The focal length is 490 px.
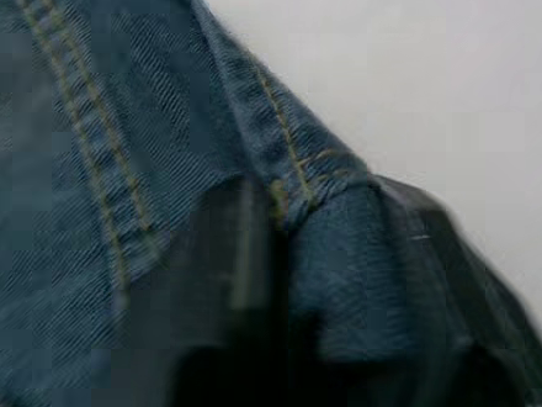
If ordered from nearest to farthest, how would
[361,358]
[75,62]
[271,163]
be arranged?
[361,358] < [271,163] < [75,62]

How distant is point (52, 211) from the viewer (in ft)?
0.329

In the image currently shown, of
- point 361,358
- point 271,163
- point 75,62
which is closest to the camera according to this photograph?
point 361,358

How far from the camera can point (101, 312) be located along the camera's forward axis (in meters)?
0.088

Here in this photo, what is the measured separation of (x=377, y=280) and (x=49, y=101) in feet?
0.280

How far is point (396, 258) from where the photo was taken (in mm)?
66

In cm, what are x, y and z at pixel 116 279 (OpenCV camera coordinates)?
(-2.8, 1.4, 9.0)

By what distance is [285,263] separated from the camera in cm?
7.3

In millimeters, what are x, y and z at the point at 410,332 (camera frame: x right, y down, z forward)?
(17, 16, 61)

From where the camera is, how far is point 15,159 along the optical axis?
4.23 inches

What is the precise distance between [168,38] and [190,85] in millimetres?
14

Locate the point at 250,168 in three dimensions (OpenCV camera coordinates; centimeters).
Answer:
(-0.4, -0.6, 8.9)

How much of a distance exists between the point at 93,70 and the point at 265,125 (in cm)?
4.7

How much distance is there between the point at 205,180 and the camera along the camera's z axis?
0.095m

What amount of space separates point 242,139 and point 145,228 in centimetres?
2.5

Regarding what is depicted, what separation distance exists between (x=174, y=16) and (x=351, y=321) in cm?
7.9

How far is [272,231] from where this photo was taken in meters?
0.072

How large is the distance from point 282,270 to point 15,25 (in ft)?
0.327

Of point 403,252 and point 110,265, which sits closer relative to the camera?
point 403,252

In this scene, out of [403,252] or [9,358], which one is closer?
[403,252]

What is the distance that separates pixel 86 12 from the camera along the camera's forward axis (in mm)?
114

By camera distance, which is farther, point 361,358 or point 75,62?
point 75,62

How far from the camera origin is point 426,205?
70 millimetres
